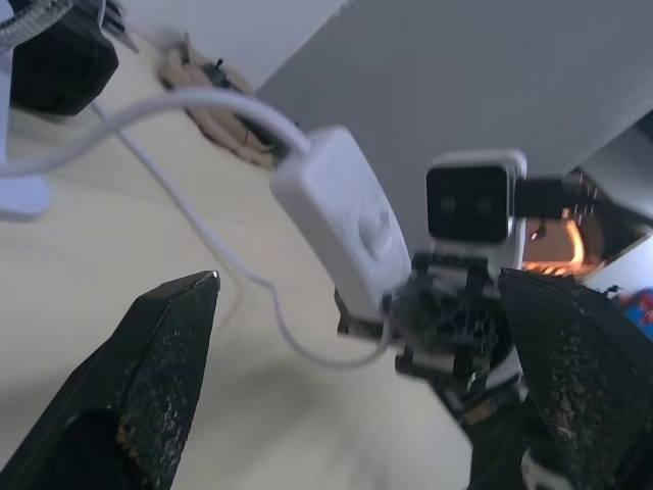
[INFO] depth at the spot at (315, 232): 4 inches
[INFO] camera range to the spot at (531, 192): 7 inches
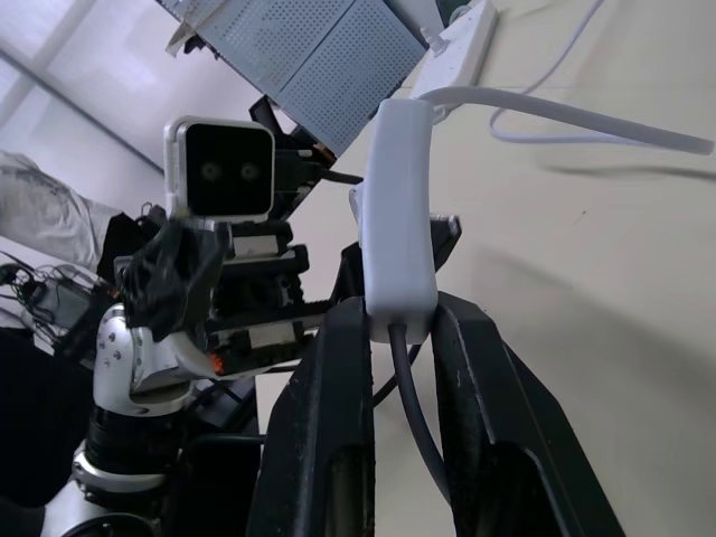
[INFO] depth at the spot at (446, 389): 3 inches
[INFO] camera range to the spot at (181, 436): 12 inches
